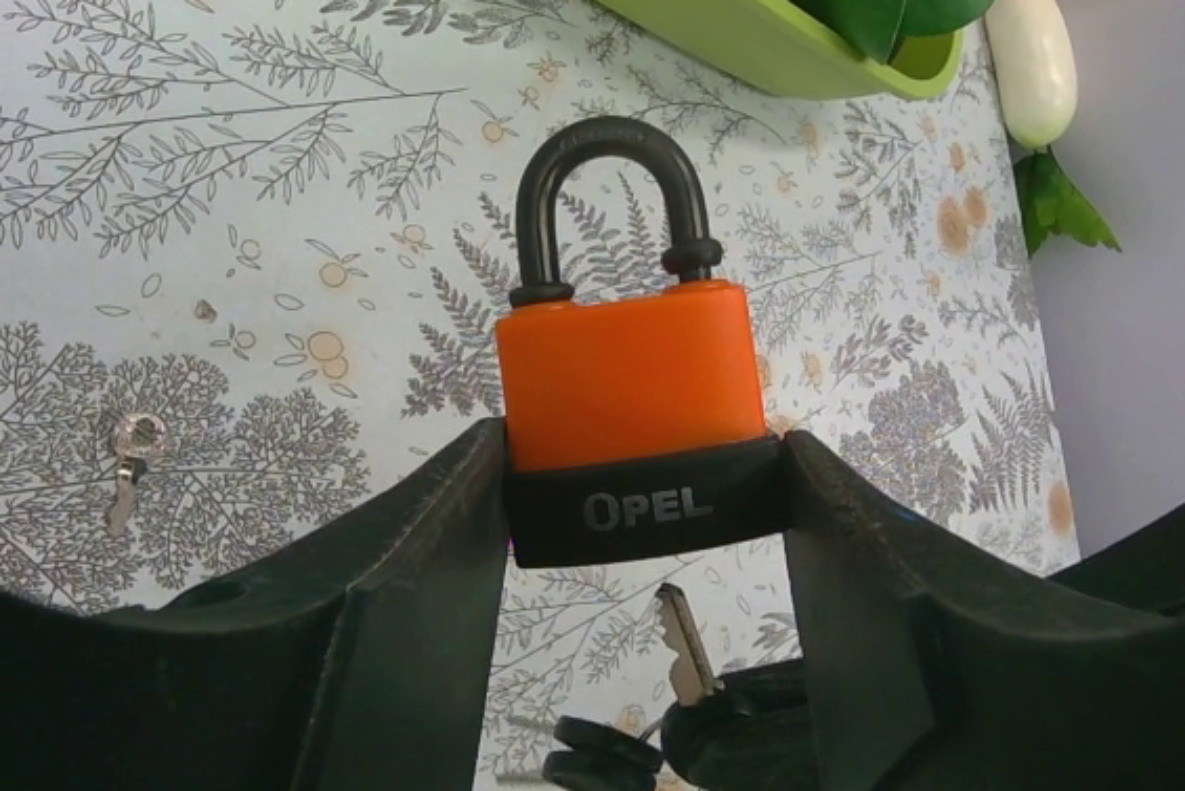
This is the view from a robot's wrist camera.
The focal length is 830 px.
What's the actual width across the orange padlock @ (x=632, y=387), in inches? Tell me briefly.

My estimate is 1.6 in.

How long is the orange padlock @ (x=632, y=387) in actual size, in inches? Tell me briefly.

That's around 2.8 in.

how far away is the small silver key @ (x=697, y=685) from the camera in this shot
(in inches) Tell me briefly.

The small silver key @ (x=697, y=685) sits about 5.9 in away.

